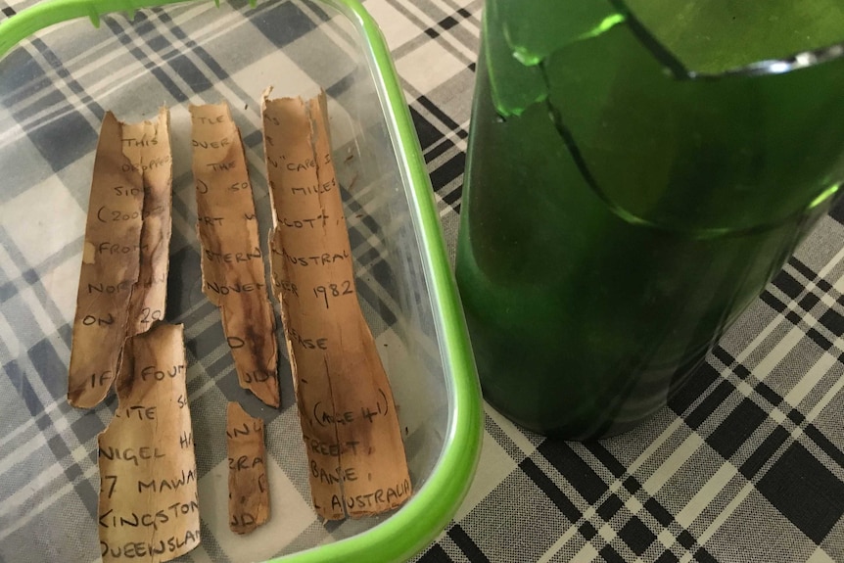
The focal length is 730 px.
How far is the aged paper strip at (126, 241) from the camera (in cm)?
32.3
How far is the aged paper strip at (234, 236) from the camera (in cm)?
32.4
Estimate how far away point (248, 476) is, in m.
0.27
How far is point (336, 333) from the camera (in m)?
0.30
